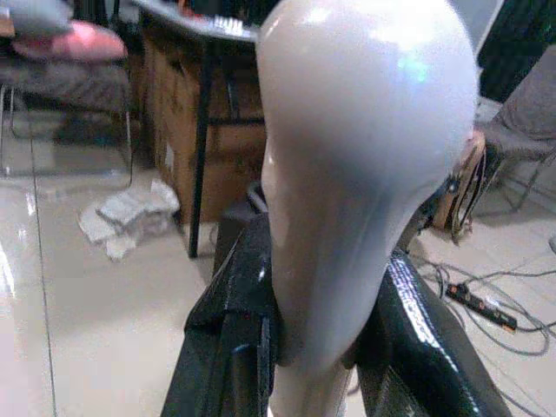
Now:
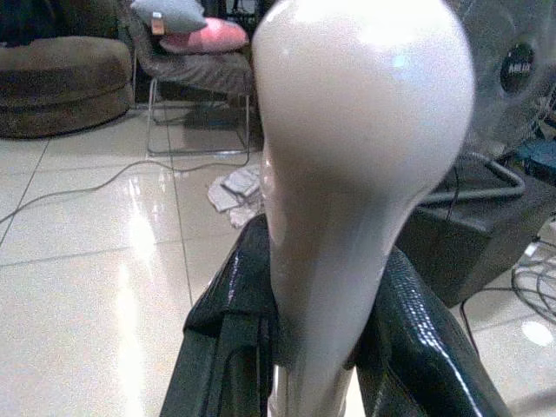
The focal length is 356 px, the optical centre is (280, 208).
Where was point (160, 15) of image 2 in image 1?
[8, 12]
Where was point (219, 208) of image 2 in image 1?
[92, 239]
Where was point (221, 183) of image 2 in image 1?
[97, 210]
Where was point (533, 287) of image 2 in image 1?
hidden
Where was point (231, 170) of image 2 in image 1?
[109, 194]
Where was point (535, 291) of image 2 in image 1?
hidden
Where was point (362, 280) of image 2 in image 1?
on the gripper
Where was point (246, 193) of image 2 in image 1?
[125, 221]
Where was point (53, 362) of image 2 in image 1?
out of view
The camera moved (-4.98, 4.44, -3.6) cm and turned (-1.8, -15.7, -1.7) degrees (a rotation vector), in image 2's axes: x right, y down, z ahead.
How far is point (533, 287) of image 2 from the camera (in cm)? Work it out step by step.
Same point in image 1: hidden, so can't triangulate
Depth ≈ 106.5 cm
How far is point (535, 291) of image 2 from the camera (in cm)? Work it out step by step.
Same point in image 1: hidden, so can't triangulate
Depth ≈ 105.4 cm
